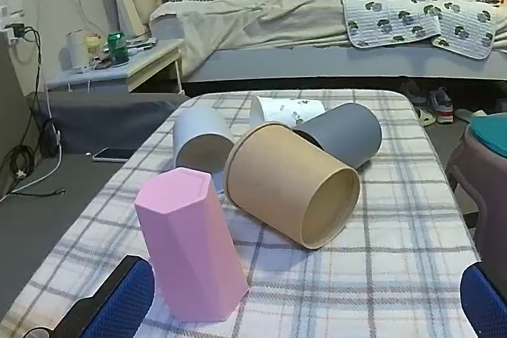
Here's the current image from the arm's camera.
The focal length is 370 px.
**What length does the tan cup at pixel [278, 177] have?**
4.5 in

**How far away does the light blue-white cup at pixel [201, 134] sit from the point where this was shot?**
13.8 in

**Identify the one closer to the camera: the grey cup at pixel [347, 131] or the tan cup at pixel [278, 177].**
The tan cup

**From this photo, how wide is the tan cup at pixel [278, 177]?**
2.9 in

